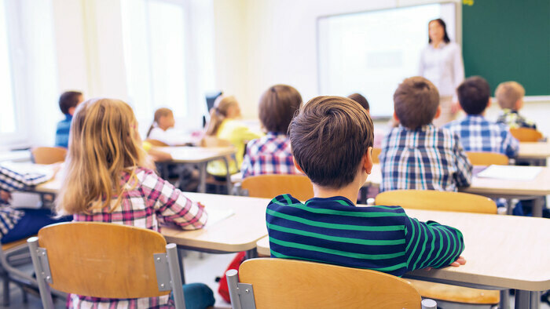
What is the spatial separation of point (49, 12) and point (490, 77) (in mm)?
4694

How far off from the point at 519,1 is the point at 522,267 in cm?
490

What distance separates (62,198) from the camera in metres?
1.49

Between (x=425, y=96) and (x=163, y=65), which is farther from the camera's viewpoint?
(x=163, y=65)

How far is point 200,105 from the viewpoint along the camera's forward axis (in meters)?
6.36

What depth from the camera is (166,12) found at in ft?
19.3

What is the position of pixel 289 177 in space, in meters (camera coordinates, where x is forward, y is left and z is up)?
(1.97, -0.06, -0.10)

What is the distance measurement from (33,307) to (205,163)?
1590 millimetres

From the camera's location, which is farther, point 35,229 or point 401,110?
point 35,229

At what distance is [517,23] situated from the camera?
5109mm

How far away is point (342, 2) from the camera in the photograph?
19.6 ft

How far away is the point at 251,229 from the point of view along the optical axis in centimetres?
155

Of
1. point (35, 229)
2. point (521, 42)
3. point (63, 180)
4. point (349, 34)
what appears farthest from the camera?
point (349, 34)

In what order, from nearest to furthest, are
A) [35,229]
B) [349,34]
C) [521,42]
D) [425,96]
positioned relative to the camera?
1. [425,96]
2. [35,229]
3. [521,42]
4. [349,34]

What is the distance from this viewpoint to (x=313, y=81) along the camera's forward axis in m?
6.38

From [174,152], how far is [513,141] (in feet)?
8.11

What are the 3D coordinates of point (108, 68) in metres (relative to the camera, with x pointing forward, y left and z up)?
(4.57, 1.65, 0.85)

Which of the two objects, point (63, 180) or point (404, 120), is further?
point (404, 120)

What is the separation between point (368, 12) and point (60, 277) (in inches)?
208

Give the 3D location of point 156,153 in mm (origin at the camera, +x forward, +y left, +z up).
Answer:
(3420, 875, 9)

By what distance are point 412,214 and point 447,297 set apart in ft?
0.94

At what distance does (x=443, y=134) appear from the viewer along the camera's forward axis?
1972 mm

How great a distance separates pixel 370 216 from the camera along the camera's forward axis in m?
0.94
